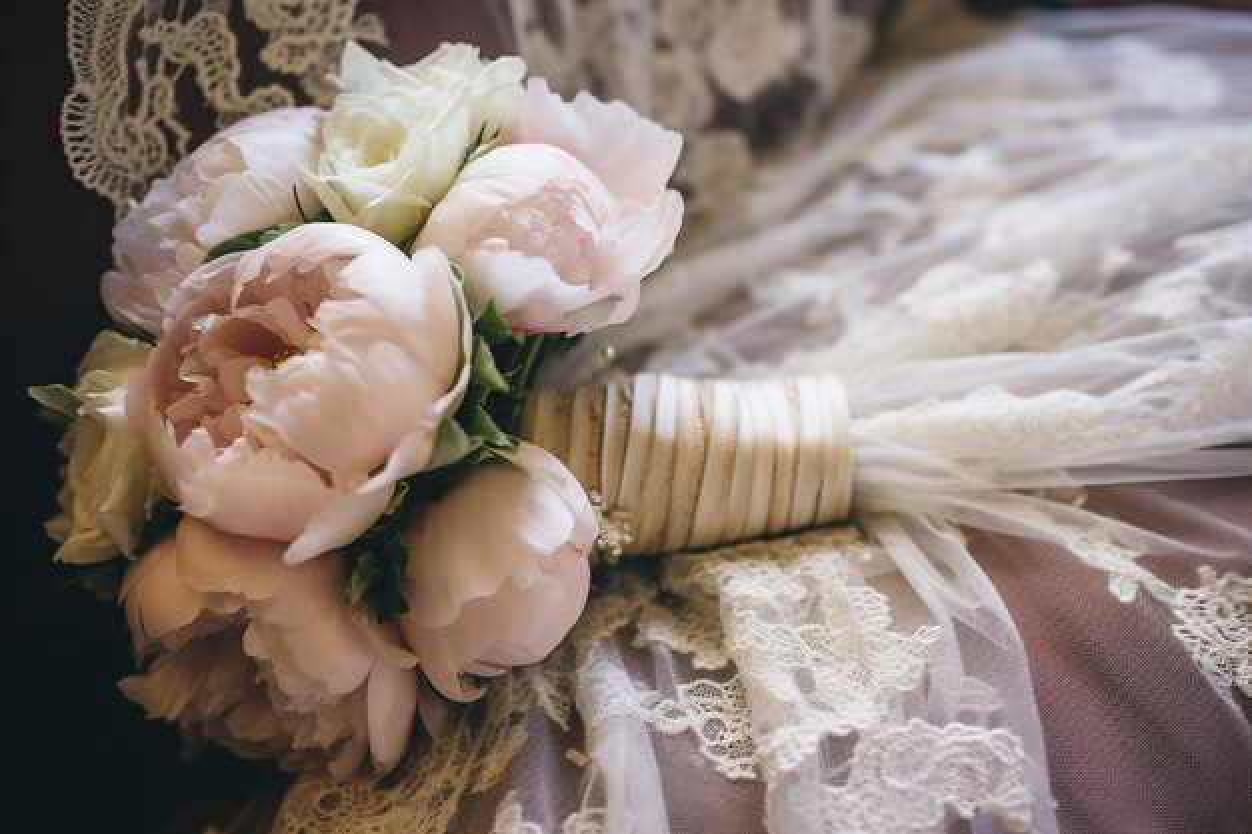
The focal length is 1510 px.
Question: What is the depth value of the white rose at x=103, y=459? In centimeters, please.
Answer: 45.3 cm

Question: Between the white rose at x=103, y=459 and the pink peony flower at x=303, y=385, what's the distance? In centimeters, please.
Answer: 8.3 cm

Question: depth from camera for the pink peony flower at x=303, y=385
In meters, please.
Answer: 0.412 m

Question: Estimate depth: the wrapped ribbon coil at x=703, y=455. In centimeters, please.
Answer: 50.4 cm

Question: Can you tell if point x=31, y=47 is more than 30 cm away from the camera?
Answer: yep

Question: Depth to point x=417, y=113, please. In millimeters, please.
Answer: 473 mm

